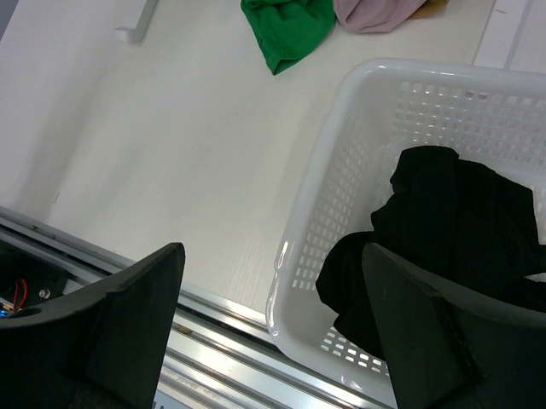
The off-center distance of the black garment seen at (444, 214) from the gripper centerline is 125 millimetres right.
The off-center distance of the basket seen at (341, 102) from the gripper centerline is 59 millimetres right.
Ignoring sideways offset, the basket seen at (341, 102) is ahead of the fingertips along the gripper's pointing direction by 177 millimetres.
